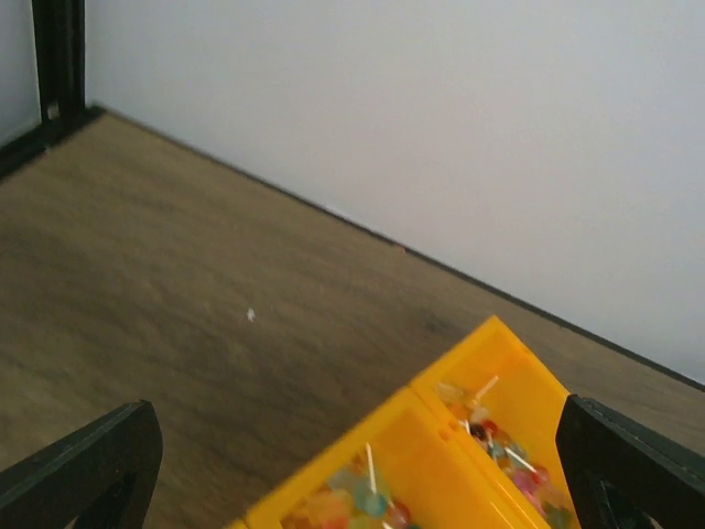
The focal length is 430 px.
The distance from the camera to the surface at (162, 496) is 0.240 metres.
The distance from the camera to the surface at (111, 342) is 0.285 metres.
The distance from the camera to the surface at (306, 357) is 0.340 metres.
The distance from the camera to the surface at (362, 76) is 0.400 metres.
